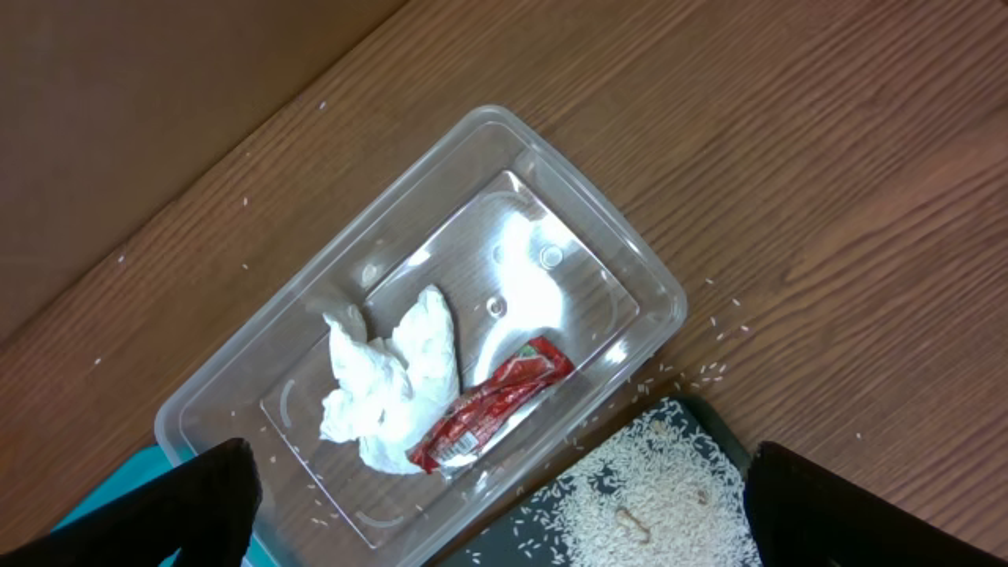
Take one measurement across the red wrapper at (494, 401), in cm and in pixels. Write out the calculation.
Real size ≈ 13.1 cm
Edges: (418, 466), (557, 350)
Apparent size = √((557 − 418)² + (466 − 350)²) = 181 px
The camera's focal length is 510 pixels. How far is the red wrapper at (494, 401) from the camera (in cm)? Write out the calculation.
Distance from the camera = focal length × real size ÷ apparent size = 510 × 13.1 ÷ 181 = 36.9 cm
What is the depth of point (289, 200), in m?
0.448
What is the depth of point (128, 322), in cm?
45.8
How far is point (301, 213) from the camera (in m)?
0.446
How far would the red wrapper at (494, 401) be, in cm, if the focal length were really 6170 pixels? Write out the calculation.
Distance from the camera = focal length × real size ÷ apparent size = 6170 × 13.1 ÷ 181 = 446.6 cm
